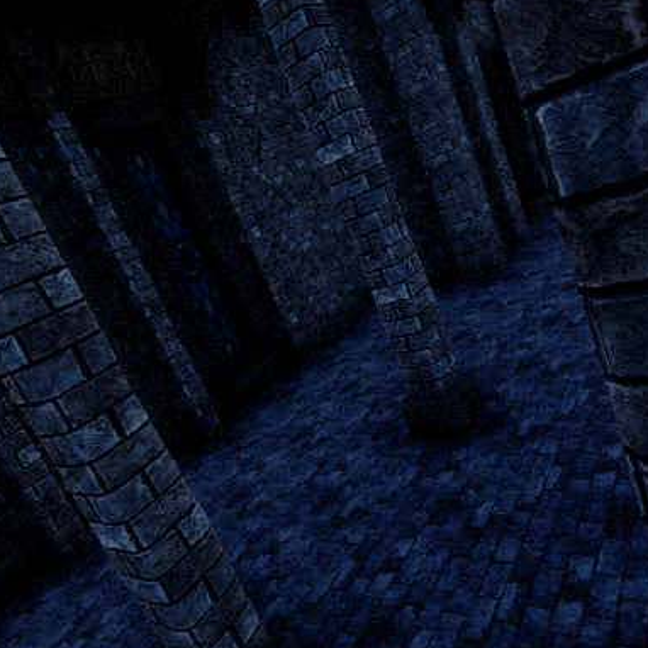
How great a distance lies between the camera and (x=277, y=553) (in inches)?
217

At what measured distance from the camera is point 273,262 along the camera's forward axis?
11.6 m

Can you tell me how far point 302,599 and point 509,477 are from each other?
229 centimetres

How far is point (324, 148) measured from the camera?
5861 mm

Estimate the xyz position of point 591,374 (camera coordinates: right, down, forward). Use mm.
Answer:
(3135, 615, 6608)

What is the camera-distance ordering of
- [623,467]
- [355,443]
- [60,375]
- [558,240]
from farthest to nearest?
[558,240] > [355,443] > [623,467] > [60,375]

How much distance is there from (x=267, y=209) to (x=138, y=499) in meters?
9.37

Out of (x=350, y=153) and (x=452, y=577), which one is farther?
(x=350, y=153)

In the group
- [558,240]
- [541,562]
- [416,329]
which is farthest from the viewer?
[558,240]

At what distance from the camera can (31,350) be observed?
274 cm

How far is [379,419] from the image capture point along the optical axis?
301 inches

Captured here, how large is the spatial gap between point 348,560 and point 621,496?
94.2 inches

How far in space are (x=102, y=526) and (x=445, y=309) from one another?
9258mm

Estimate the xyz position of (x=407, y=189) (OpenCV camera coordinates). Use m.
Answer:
(1.88, -3.05, 12.88)

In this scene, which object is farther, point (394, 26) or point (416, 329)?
point (394, 26)

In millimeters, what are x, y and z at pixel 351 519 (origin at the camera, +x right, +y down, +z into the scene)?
(282, 2068, 5590)

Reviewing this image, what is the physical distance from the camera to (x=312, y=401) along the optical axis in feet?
30.8

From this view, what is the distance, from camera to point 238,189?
1107 cm

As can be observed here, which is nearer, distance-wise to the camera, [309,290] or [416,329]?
[416,329]

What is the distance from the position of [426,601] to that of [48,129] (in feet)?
26.8

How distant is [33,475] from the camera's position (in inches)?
274

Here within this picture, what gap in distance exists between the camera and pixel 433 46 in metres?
11.5

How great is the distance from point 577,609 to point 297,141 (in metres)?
11.4
